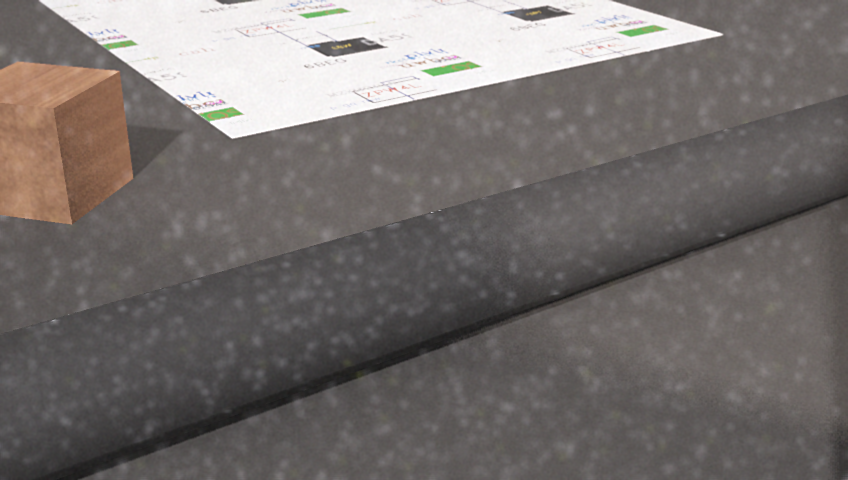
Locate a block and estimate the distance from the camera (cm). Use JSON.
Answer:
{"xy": [60, 140], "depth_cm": 25.1}

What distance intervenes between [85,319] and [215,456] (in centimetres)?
3.2

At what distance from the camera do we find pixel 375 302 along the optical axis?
0.188 meters

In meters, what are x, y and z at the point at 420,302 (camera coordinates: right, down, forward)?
(-0.001, 0.011, 0.193)

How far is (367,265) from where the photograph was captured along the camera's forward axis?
0.190 meters

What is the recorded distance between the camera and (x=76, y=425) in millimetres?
161

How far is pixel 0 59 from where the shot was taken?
0.384 metres

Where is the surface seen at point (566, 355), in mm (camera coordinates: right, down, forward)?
(28, 23, 208)

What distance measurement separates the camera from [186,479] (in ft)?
0.569

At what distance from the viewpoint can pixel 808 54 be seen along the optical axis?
1.293ft

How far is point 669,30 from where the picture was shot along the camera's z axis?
1.387 feet

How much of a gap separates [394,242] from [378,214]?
71 millimetres

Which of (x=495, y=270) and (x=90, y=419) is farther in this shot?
(x=495, y=270)

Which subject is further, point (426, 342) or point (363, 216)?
point (363, 216)

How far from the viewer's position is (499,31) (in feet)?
1.379

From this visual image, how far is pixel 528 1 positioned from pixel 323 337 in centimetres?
31.3

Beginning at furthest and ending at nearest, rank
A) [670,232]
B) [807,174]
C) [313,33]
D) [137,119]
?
[313,33] → [137,119] → [807,174] → [670,232]

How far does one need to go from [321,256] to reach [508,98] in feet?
0.563
